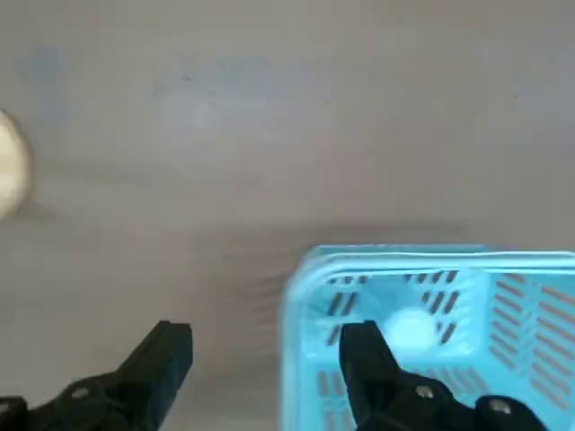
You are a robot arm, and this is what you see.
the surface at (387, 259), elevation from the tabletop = 6 inches
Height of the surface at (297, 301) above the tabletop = 6 inches
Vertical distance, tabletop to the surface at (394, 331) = 3 inches
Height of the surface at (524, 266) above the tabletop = 6 inches
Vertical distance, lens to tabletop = 16 inches
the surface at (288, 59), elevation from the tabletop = 0 inches
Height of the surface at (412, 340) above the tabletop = 3 inches
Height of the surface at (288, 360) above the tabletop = 6 inches
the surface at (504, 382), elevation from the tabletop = 2 inches
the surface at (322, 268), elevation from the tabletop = 6 inches
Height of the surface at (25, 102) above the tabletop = 0 inches
